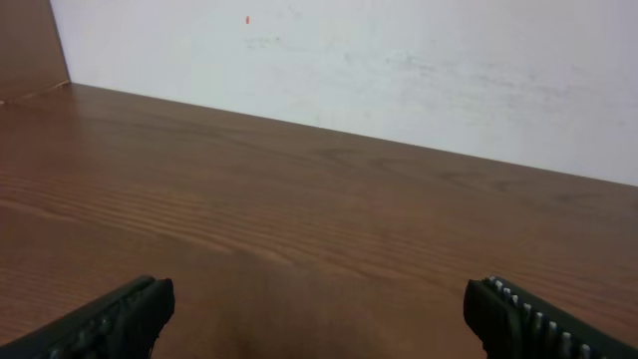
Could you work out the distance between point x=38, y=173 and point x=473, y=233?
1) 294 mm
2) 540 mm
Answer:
2)
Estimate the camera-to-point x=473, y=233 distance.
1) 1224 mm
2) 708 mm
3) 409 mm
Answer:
3)
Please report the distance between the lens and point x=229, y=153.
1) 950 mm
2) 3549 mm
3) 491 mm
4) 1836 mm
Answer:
3)
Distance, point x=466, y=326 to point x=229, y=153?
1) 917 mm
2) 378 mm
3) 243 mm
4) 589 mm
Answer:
2)
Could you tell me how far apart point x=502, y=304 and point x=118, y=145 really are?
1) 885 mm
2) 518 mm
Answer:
2)
